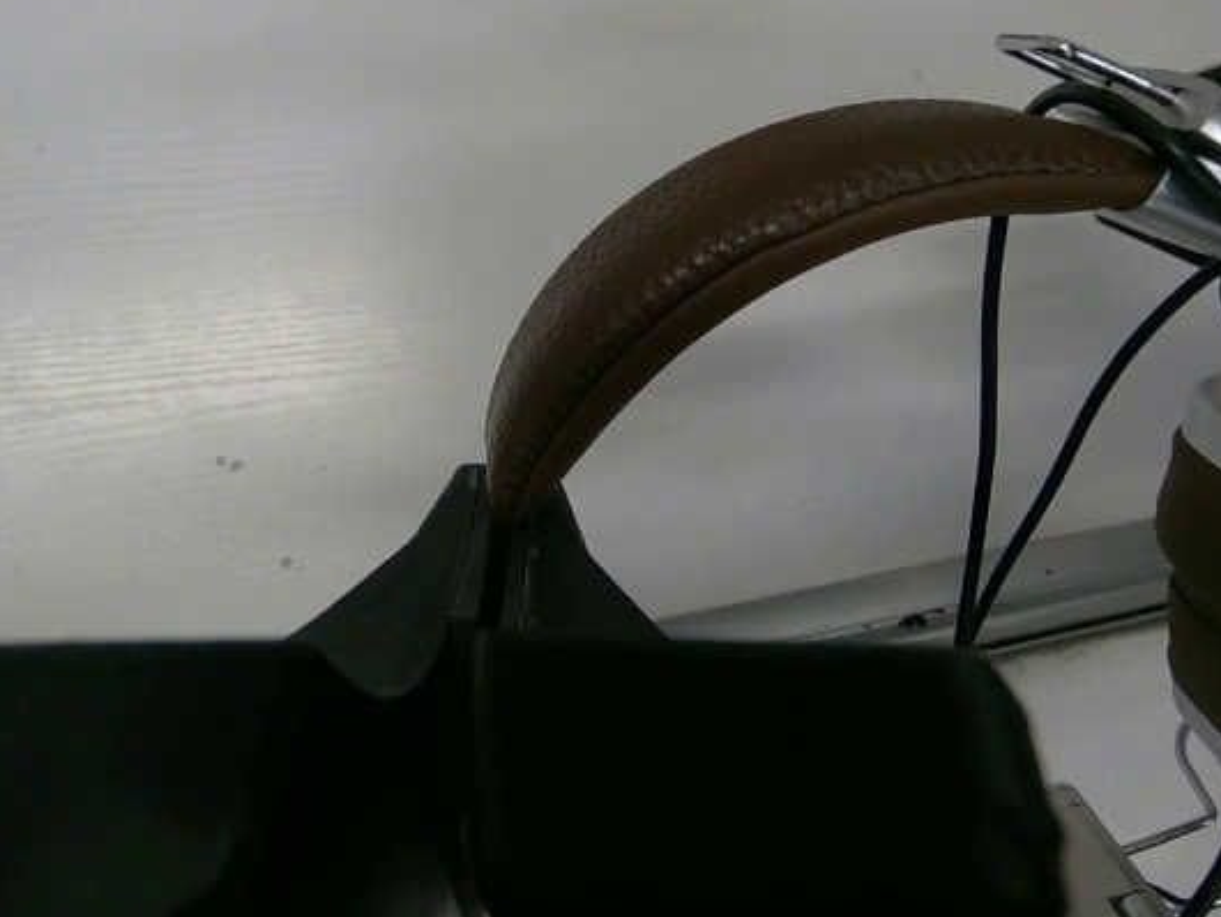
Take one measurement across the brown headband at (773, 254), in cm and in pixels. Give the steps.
Physical span ~ 7.4 cm
Edge pixels: (490, 399), (1040, 118)
Apparent span = sqrt((1040 - 490)**2 + (399 - 118)**2) = 618 px
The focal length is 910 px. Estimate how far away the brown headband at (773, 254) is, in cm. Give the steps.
Depth = focal length * physical span / apparent span = 910 * 7.4 / 618 = 10.9 cm
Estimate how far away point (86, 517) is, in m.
0.309
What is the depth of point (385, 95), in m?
0.329
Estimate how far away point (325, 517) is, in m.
0.322
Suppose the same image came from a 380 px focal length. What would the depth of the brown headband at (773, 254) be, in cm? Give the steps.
Depth = focal length * physical span / apparent span = 380 * 7.4 / 618 = 4.6 cm
